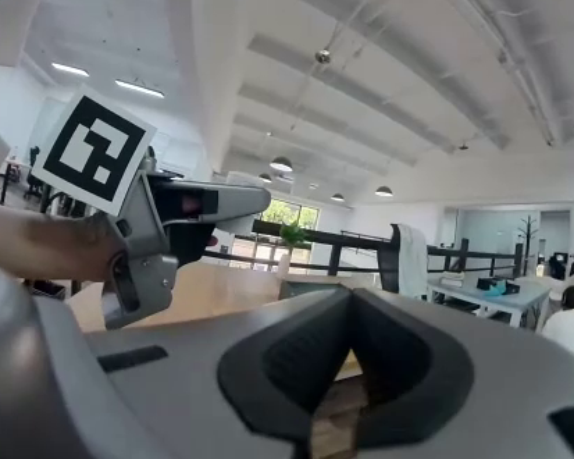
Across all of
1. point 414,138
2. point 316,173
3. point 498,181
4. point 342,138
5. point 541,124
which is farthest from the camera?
point 316,173

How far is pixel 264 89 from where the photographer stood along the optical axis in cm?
409.6

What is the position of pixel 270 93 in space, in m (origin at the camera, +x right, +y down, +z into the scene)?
(-0.528, -2.981, 4.197)

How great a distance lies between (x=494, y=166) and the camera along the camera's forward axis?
3099mm

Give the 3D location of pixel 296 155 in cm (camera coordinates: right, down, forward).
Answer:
(24.3, -237.2, 651.7)

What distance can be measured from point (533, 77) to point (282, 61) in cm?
375.6

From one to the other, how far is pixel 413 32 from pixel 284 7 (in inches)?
68.61

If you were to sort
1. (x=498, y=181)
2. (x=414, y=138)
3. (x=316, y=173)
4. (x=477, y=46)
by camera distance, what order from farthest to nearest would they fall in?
1. (x=316, y=173)
2. (x=414, y=138)
3. (x=498, y=181)
4. (x=477, y=46)

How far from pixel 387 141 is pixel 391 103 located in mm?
1707

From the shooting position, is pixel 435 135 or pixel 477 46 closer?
pixel 477 46

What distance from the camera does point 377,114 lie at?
3728 mm

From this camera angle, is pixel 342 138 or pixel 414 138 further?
pixel 342 138

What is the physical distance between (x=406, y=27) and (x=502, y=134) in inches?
125.76

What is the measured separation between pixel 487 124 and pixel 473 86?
1170 millimetres

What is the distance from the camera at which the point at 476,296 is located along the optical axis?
1.03 metres

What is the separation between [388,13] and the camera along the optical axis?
1.41 metres

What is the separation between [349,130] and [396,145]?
1471 millimetres

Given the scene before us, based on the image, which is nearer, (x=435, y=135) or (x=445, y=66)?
(x=445, y=66)

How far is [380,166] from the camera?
6.14 meters

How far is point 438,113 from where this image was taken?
2.91m

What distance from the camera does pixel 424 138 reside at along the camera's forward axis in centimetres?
370.0

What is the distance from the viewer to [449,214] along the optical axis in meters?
4.70

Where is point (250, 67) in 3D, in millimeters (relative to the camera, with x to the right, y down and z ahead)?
(-885, -3011, 3397)
